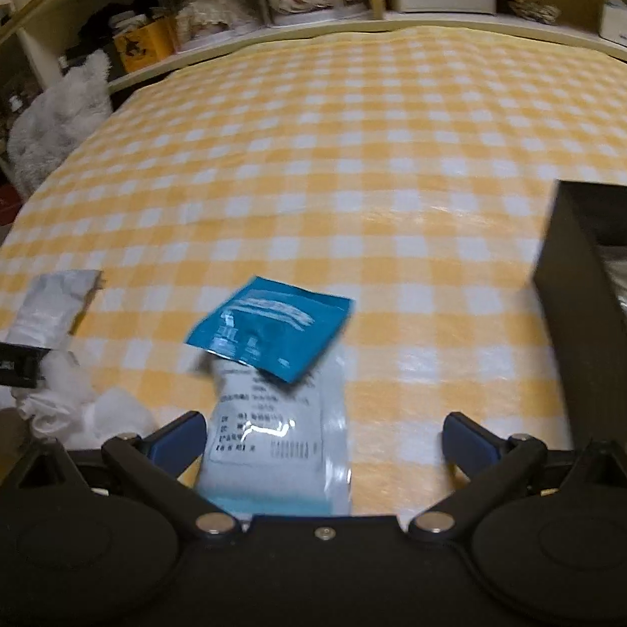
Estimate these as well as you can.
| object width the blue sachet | 5.9cm |
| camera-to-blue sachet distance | 17.3cm |
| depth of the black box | 13.1cm |
